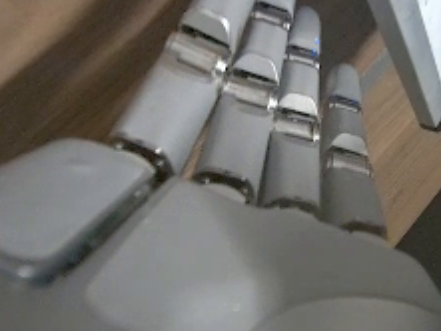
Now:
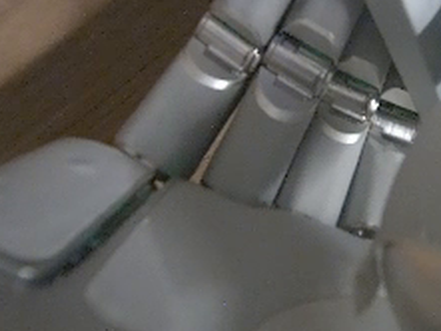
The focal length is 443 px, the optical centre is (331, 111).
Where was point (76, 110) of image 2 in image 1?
[120, 67]
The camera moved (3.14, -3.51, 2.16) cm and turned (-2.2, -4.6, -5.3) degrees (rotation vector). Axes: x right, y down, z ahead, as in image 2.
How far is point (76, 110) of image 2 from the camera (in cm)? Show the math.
Match in image 1: (120, 67)
Lens distortion: small
Corrected for the turn = (120, 67) rotated by (2.2, 4.6, 5.3) degrees = (167, 34)
Parallax in x = 167 - 76 = 91 px
Pixels from centre = 167 - 331 = -164 px
Depth = (focal length * move right - pixels from centre * move ahead) / parallax = (443 * 3.14 - (-164) * 2.16) / 91 = (1391.02 - (-354.24)) / 91 = 1745.26 / 91 = 19.2 cm
